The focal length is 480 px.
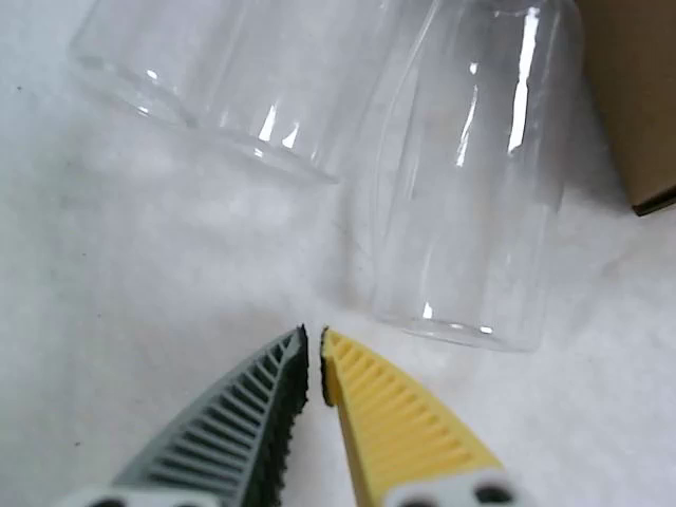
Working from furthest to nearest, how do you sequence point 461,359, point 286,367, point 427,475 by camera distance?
point 461,359 → point 286,367 → point 427,475

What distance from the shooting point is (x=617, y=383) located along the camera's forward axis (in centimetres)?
15.2

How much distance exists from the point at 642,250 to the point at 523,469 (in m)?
0.082

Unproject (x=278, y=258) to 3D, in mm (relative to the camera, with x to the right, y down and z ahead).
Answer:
(-22, 1, 172)

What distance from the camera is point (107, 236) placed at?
7.15 inches

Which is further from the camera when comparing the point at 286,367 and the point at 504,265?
the point at 504,265

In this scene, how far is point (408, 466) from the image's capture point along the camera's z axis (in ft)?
0.275

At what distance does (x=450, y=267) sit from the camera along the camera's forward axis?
0.165m

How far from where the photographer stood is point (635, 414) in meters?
0.150

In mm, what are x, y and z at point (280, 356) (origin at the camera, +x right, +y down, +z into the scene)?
(-15, 25, 120)

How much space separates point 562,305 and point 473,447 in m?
0.089

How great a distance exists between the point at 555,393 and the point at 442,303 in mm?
45

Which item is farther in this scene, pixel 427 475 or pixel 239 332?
pixel 239 332

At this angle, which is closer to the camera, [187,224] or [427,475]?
[427,475]

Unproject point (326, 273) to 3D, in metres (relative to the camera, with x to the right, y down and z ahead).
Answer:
(-0.004, 0.006, 0.169)

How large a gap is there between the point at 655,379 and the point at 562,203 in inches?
2.49

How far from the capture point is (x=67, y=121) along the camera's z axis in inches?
7.52

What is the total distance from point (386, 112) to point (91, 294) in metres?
0.129

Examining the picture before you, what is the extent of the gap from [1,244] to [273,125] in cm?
11.8

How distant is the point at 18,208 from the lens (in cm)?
19.1

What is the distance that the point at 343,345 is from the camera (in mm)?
122

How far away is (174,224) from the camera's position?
17.9cm

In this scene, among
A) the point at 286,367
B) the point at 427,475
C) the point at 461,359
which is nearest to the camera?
the point at 427,475
